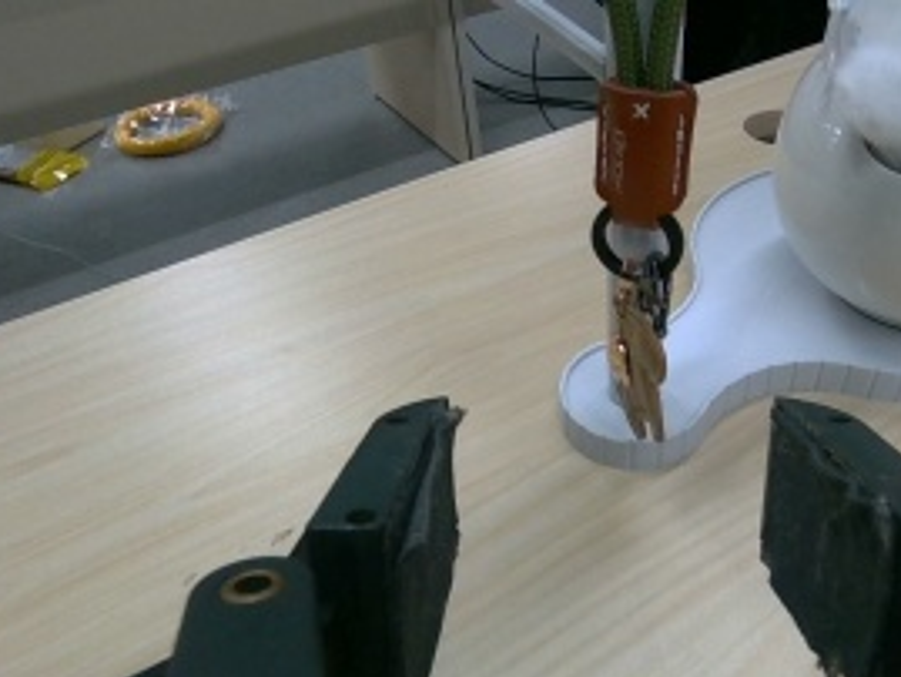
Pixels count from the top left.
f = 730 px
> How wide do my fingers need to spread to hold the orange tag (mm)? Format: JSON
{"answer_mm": 24}
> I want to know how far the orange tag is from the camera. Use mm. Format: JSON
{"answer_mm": 186}
